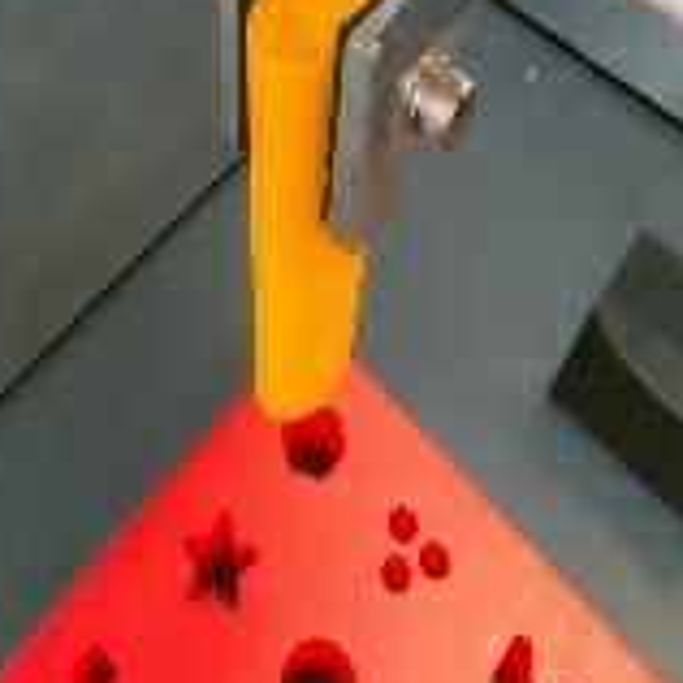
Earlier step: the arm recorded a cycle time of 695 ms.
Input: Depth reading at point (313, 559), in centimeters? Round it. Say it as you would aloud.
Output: thirty-four centimetres
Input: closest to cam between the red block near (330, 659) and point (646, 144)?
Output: the red block near (330, 659)
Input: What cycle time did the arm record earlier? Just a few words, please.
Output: 695 ms
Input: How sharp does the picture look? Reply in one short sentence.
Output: The picture looks somewhat soft and low in resolution.
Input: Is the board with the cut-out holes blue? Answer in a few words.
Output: No, it's red.
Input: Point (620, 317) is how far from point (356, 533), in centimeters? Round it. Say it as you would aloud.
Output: twenty-three centimetres
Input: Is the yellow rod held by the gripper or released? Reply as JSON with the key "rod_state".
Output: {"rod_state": "held"}
